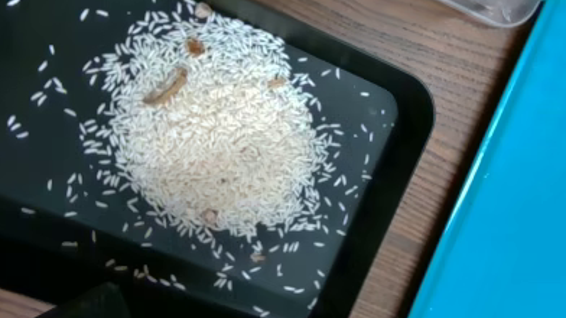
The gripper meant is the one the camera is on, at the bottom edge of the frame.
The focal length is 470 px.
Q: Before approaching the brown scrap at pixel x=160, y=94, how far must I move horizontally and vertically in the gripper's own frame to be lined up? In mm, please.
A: Left by 111 mm and down by 21 mm
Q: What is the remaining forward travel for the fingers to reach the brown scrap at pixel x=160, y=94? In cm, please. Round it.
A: 18 cm
